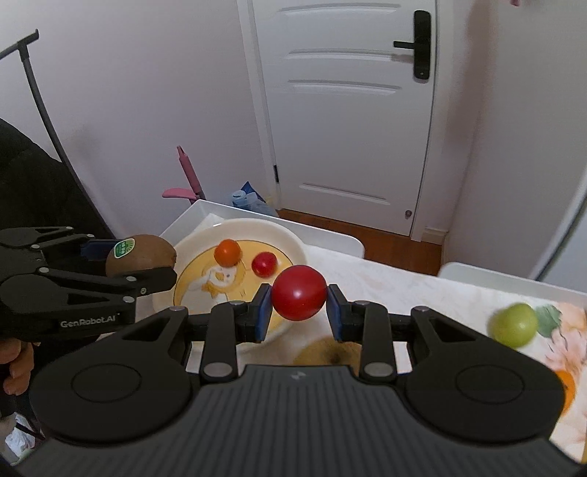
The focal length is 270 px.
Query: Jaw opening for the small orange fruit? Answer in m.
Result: 0.038 meters.
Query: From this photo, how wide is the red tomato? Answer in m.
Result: 0.030 meters.
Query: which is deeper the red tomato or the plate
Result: The plate.
